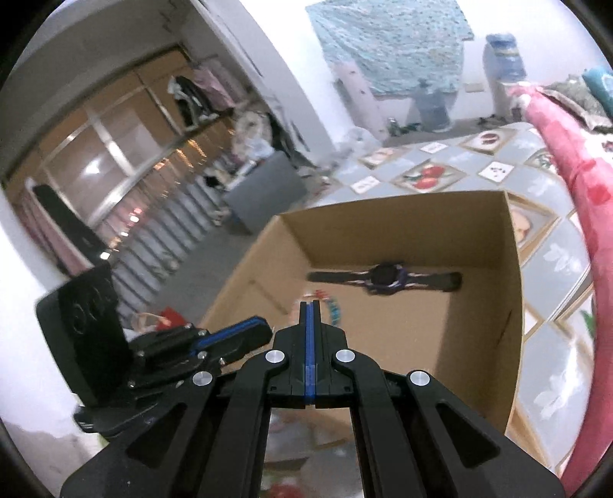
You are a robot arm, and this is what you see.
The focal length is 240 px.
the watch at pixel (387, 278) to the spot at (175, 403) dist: 10.7 in.
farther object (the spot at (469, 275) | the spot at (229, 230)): The spot at (229, 230).
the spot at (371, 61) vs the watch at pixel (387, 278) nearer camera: The watch at pixel (387, 278).
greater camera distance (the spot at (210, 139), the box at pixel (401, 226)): The spot at (210, 139).
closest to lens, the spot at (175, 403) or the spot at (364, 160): The spot at (175, 403).
